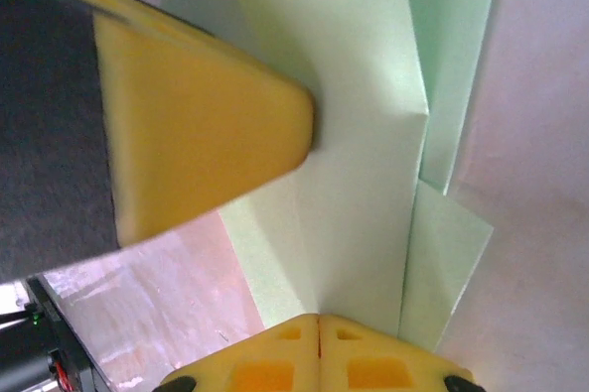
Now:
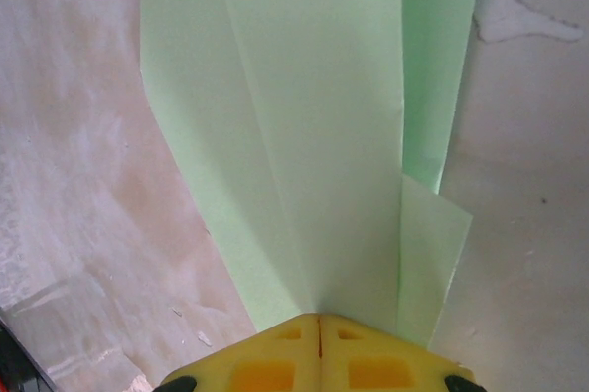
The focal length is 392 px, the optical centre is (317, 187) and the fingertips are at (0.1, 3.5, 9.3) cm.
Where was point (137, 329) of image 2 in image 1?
[183, 345]
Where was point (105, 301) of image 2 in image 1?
[153, 312]
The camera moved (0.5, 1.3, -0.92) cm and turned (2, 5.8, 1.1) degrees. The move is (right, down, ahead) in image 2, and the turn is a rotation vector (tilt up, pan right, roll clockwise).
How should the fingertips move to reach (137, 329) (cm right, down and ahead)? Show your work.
In image 1: (183, 345)
Lens distortion: small
Corrected for the turn = (183, 345) rotated by (-2, -5.8, -1.1) degrees = (138, 371)
Shift in y = 371 - 329 = 42 px
Pixels from centre = 371 - 187 = 184 px
Depth = (focal length * move down - pixels from centre * move ahead) / shift = (392 * 1.3 - 184 * (-0.92)) / 42 = (509.6 - (-169.28)) / 42 = 678.88 / 42 = 16.2 cm
Right of the camera = (x - centre x) * depth / focal length = (137 - 317) * 16.2 / 392 = -7.4 cm
Down from the camera = (y - centre y) * depth / focal length = (329 - 187) * 16.2 / 392 = 5.9 cm
From the fingertips = (right, down, depth) - fingertips = (-7.4, 5.9, 16.2) - (0.1, 3.5, 9.3) = (-7.5, 2.4, 6.9) cm
If I closed now, would that point be between the fingertips? no
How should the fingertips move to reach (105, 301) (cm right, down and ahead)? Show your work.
In image 1: (153, 312)
Lens distortion: small
Corrected for the turn = (153, 312) rotated by (-2, -5.8, -1.1) degrees = (104, 338)
Shift in y = 338 - 301 = 37 px
Pixels from centre = 338 - 187 = 151 px
Depth = (focal length * move down - pixels from centre * move ahead) / shift = (392 * 1.3 - 151 * (-0.92)) / 37 = (509.6 - (-138.92)) / 37 = 648.52 / 37 = 17.5 cm
Right of the camera = (x - centre x) * depth / focal length = (105 - 317) * 17.5 / 392 = -9.5 cm
Down from the camera = (y - centre y) * depth / focal length = (301 - 187) * 17.5 / 392 = 5.1 cm
From the fingertips = (right, down, depth) - fingertips = (-9.5, 5.1, 17.5) - (0.1, 3.5, 9.3) = (-9.6, 1.6, 8.2) cm
If I closed now, would that point be between the fingertips? no
